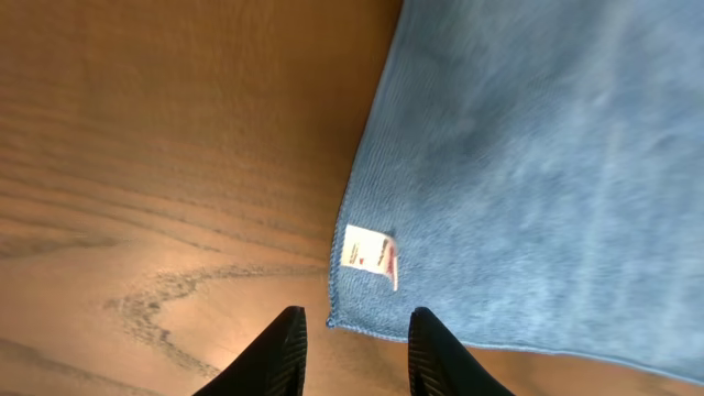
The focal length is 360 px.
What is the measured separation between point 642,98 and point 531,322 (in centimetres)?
15.0

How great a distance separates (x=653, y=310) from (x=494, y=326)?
0.358ft

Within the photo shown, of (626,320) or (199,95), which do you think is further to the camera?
(626,320)

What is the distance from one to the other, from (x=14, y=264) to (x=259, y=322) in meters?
0.111

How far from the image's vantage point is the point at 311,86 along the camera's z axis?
6.92 inches

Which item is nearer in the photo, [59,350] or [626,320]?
[59,350]

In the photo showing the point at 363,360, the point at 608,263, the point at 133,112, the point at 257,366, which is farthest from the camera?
the point at 608,263

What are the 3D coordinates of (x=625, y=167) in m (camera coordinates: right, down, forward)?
(0.163, -0.018, 0.213)

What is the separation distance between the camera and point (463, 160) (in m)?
0.194

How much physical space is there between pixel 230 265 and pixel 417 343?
0.121 meters

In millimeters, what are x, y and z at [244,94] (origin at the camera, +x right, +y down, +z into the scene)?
(-52, -50, 170)

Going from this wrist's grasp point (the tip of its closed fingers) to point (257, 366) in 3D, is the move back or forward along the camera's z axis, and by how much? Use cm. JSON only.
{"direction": "back", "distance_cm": 3.3}

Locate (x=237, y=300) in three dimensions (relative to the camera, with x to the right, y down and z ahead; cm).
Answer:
(-5.9, 5.1, 17.8)

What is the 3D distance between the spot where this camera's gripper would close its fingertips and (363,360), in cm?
11.3

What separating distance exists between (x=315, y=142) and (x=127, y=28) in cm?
9.8

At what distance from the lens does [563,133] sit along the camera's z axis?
0.669 ft

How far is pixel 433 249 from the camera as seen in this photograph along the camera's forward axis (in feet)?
0.641

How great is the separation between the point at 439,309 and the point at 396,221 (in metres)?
0.057

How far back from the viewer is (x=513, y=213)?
0.664 ft

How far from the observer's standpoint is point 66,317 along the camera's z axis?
165mm

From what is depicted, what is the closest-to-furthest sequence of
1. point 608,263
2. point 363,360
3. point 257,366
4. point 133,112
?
point 257,366, point 133,112, point 363,360, point 608,263

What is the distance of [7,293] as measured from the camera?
0.159 m

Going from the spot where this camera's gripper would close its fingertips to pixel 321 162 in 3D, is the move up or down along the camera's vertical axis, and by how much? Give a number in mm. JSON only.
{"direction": "up", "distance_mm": 52}

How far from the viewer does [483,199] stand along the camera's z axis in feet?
0.651

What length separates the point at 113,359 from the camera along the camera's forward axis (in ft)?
0.559

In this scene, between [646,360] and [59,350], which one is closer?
[59,350]

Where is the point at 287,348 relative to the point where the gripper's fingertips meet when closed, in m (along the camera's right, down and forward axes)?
(-0.013, -0.002, -0.020)
